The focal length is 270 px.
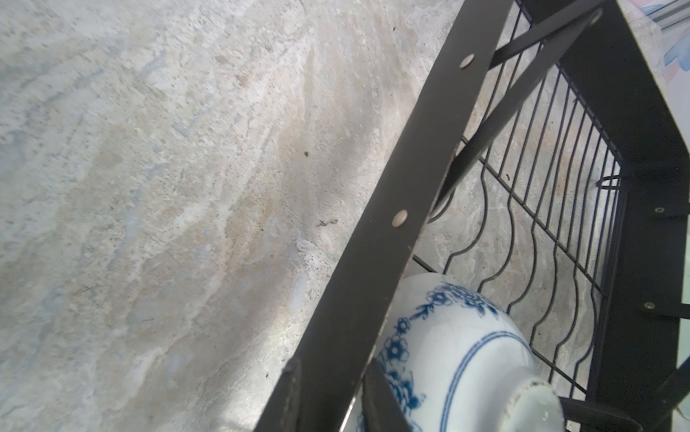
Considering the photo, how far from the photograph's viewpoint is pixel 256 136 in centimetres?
14.9

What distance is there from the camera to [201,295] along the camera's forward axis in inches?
5.17

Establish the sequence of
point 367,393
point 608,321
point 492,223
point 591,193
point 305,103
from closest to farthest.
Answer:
1. point 367,393
2. point 305,103
3. point 492,223
4. point 608,321
5. point 591,193

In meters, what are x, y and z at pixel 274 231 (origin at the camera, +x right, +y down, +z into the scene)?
(-0.040, 0.008, 0.151)

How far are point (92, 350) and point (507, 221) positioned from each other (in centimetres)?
28.8

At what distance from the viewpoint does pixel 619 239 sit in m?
0.304

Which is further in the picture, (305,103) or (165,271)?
(305,103)

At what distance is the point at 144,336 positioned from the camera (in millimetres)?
119

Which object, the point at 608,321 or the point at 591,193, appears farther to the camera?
the point at 591,193

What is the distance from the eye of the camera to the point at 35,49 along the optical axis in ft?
0.351

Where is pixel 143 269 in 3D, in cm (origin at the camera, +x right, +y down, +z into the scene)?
(-9.3, 2.3, 12.0)

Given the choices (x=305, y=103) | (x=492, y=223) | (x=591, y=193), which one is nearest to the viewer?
(x=305, y=103)

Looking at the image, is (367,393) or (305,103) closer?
(367,393)

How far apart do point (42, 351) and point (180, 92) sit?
4.66 inches

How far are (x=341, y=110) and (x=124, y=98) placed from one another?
11.5 cm

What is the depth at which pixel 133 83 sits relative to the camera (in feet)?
0.404

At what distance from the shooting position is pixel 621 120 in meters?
0.294

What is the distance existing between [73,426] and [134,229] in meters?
0.078

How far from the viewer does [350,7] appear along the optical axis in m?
0.186

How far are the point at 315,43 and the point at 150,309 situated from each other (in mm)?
166

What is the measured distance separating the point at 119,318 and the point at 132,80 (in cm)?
10.2

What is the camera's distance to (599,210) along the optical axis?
0.324m

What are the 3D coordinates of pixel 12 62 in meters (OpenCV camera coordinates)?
(-0.135, -0.058, 0.103)
